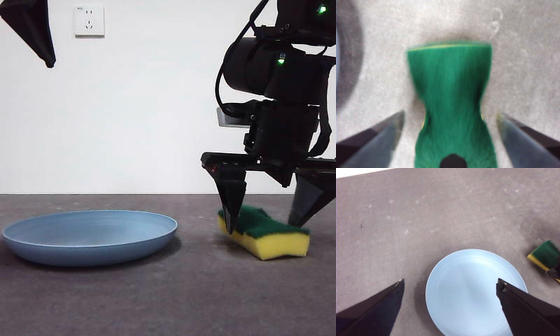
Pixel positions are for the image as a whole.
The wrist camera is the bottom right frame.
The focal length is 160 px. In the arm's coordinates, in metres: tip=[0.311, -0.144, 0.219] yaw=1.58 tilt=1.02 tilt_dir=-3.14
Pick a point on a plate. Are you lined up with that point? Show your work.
Plate: at (474, 290)
Spot straight below the gripper: (451, 333)
Offset right in the picture ≈ 0.051 m
Offset up in the picture ≈ 0.082 m
Picture right, in the arm's axes = (cos(yaw), sin(yaw)) = (cos(1.58), sin(1.58)) = (-0.009, 1.000)
Picture up, in the arm's axes = (-sin(yaw), cos(yaw)) = (-1.000, -0.009)
Move = offset right × picture right + offset up × picture up = 0.051 × (-0.009, 1.000) + 0.082 × (-1.000, -0.009) = (-0.082, 0.050) m
Target = tip + move = (0.311, -0.144) + (-0.082, 0.050) = (0.229, -0.094) m
Distance to move = √((-0.082)² + 0.050²) = 0.096 m
Lined up (within 0.02 m)? 0.096 ≥ 0.02, so no
